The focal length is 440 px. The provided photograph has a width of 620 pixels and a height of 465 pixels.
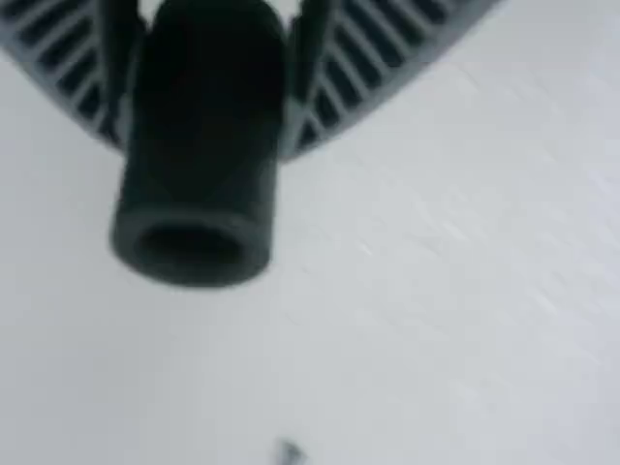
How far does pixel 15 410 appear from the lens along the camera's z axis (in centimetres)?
23.9

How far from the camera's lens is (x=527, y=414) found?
0.790 feet

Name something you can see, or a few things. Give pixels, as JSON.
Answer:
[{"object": "sleeve", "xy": [199, 174]}]
